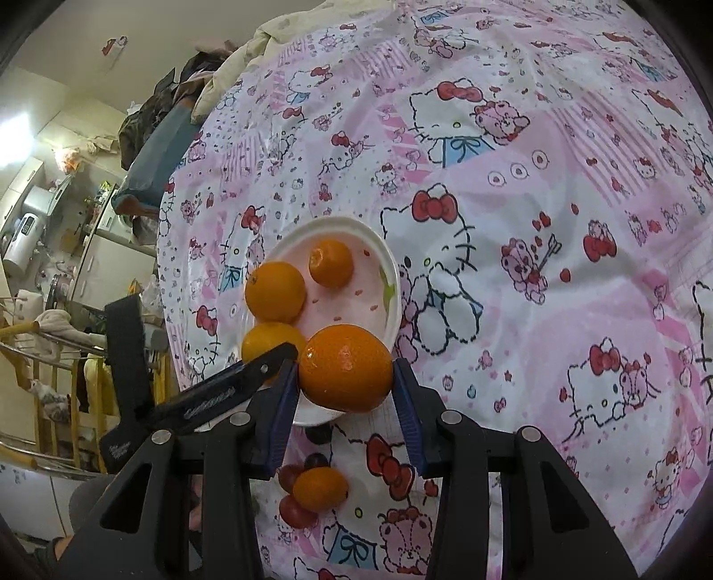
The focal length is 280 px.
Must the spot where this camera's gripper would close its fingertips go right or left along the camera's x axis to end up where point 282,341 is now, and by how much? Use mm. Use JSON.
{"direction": "left", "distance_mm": 56}

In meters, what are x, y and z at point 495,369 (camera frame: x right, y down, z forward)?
(0.097, 0.047, 0.156)

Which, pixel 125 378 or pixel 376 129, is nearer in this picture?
pixel 125 378

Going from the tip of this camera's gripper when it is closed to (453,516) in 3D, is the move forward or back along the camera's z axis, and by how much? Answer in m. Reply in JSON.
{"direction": "back", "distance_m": 0.088}

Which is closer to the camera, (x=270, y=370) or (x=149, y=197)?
(x=270, y=370)

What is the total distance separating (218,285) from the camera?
367mm

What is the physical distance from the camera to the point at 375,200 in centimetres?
25.3

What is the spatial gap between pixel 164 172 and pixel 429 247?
594 mm

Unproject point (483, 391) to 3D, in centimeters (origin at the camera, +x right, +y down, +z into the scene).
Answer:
(8.9, 6.1, 15.5)

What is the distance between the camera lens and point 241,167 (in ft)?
1.43

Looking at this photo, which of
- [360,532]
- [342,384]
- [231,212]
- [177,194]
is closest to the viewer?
[342,384]

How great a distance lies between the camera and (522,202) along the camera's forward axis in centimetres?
16.6

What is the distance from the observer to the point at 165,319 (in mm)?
449

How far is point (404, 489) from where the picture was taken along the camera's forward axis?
6.38 inches

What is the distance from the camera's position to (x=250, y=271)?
33.9 centimetres

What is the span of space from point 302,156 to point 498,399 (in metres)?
0.35

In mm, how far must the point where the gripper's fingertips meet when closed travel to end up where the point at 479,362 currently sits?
93

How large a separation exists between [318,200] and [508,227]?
0.20 m

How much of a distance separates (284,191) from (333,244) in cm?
14.3

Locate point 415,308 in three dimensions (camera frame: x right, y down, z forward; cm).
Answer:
(5.3, 0.8, 20.5)

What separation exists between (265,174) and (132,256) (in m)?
2.53

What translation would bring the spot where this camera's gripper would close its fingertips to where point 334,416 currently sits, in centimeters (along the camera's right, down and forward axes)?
(-1.0, 5.4, 6.6)

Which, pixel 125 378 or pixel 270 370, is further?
pixel 270 370

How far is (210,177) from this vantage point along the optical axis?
463 millimetres

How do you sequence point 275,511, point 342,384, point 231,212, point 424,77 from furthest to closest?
1. point 231,212
2. point 424,77
3. point 275,511
4. point 342,384

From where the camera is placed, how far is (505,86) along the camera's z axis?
18.0 cm

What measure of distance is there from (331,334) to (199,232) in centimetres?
42.5
